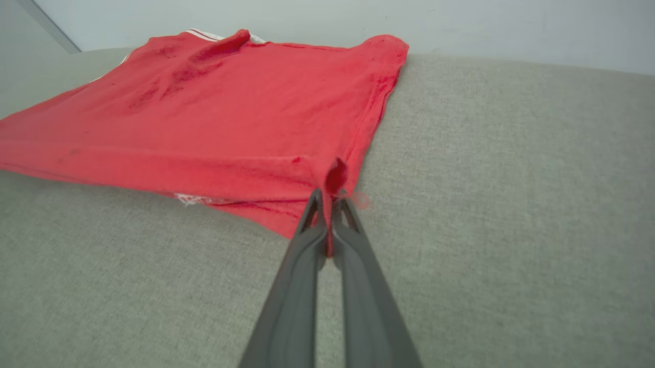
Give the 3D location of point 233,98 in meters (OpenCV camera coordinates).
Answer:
(-0.100, -0.090, 0.271)

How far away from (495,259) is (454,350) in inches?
2.28

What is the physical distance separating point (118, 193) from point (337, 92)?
0.716 feet

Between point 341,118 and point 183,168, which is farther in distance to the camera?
point 341,118

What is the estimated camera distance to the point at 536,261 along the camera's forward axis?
14.5 centimetres

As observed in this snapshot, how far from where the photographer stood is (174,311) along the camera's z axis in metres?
0.15

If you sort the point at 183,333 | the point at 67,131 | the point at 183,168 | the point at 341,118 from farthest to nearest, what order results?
1. the point at 67,131
2. the point at 341,118
3. the point at 183,168
4. the point at 183,333

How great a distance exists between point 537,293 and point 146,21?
0.82 m

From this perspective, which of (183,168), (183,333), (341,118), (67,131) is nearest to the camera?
(183,333)

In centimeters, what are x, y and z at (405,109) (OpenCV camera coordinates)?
(7.3, -6.6, 23.1)

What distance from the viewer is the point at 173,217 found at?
0.630 feet

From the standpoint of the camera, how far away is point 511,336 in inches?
5.01

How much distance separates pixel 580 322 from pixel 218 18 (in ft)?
2.20

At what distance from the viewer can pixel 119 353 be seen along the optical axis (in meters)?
0.15

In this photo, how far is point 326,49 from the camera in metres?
0.32

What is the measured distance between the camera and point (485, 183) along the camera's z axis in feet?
0.58

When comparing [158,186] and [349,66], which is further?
[349,66]

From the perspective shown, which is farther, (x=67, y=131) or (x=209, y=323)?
(x=67, y=131)

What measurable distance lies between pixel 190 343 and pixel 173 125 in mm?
199

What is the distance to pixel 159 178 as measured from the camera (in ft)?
0.60

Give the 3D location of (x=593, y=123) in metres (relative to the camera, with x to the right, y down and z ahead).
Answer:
(0.225, -0.048, 0.200)

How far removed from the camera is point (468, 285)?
0.14 m

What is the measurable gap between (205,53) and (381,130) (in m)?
0.28
